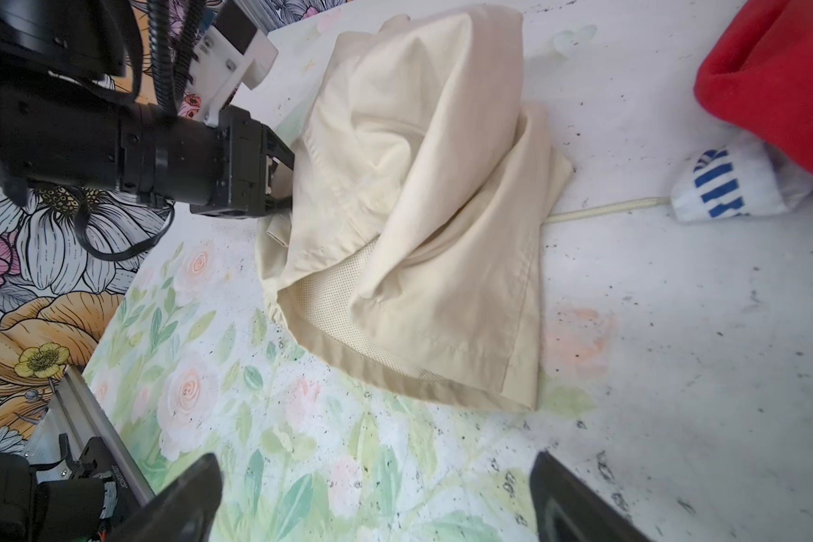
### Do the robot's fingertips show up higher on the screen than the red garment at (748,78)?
Nope.

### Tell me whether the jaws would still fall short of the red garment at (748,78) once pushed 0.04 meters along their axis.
Yep.

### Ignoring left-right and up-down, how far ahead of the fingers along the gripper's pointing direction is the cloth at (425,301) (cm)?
It's 8.9 centimeters.

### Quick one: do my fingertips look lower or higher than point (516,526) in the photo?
In the photo, the fingertips appear higher than point (516,526).

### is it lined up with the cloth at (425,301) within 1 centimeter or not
Nope.

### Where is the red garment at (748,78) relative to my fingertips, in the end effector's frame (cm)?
Move 17.0 centimeters to the right, 10.4 centimeters up and 10.3 centimeters forward.

